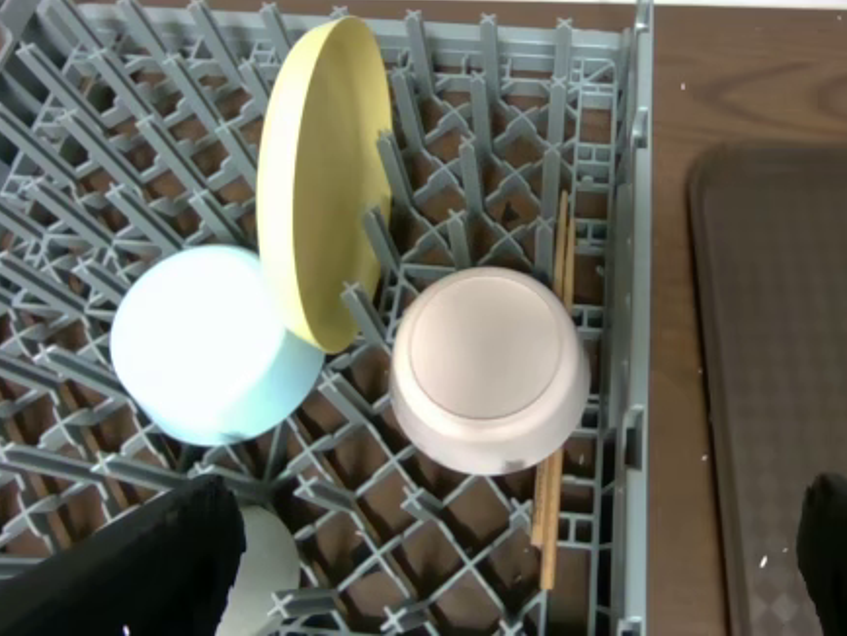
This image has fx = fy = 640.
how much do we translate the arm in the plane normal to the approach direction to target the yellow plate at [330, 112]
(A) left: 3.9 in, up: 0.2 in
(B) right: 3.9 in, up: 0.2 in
(A) left: 3.9 in, up: 0.2 in
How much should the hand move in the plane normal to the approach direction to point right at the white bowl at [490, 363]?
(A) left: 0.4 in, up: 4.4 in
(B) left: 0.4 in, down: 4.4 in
(B) left: 0.4 in, down: 4.4 in
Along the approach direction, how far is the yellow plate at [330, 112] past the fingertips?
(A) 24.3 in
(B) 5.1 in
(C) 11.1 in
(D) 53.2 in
(C) 11.1 in
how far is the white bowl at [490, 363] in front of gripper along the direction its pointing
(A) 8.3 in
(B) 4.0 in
(A) 8.3 in
